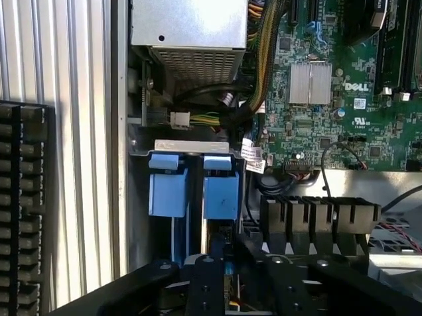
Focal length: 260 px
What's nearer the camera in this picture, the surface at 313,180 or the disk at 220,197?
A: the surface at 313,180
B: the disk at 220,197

B

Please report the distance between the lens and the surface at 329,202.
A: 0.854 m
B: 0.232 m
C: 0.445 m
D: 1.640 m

B

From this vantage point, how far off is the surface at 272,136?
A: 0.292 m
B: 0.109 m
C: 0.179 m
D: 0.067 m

A

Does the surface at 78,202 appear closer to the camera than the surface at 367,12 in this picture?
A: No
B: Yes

A

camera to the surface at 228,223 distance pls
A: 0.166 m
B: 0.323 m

A

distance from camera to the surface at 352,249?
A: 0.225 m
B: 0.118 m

A

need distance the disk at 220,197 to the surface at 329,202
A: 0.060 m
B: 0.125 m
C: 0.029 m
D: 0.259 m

B

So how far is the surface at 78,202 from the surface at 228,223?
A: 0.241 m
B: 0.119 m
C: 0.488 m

A

